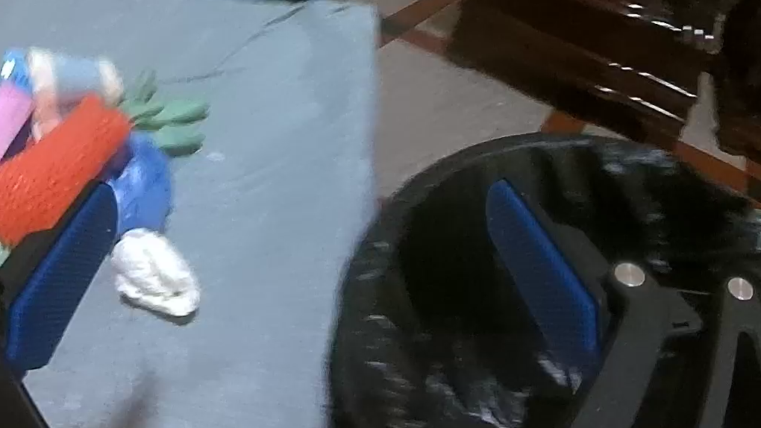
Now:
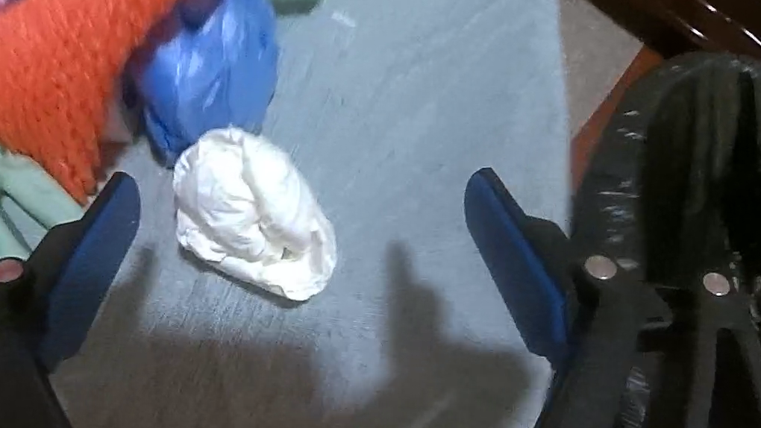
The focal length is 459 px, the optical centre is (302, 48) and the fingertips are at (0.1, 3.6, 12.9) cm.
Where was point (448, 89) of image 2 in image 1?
[278, 196]
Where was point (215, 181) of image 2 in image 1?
[129, 254]
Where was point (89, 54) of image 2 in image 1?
[62, 193]
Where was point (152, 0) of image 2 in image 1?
[92, 161]
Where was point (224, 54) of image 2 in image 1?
[134, 190]
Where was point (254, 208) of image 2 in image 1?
[151, 267]
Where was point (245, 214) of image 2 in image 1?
[147, 270]
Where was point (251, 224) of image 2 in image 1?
[151, 275]
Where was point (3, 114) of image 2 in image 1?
[12, 229]
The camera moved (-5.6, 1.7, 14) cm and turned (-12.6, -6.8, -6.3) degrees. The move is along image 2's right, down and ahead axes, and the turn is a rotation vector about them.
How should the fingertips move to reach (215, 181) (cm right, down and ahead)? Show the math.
Match in image 1: (129, 254)
Lens distortion: too large to triangulate
Depth ≈ 13.7 cm
Right of the camera ≈ -2.7 cm
Down from the camera ≈ 4.1 cm
Offset = (right, down, depth) - fingertips = (-2.7, 4.1, 13.7) - (0.1, 3.6, 12.9) = (-2.8, 0.5, 0.8) cm
If I closed now, would that point be between the fingertips? maybe
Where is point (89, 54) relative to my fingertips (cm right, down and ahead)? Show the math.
Match in image 1: (62, 193)
Lens distortion: too large to triangulate
Depth ≈ 15.8 cm
Right of the camera ≈ -8.0 cm
Down from the camera ≈ 0.2 cm
Offset = (right, down, depth) - fingertips = (-8.0, 0.2, 15.8) - (0.1, 3.6, 12.9) = (-8.1, -3.4, 2.9) cm
If I closed now, would that point be between the fingertips? no
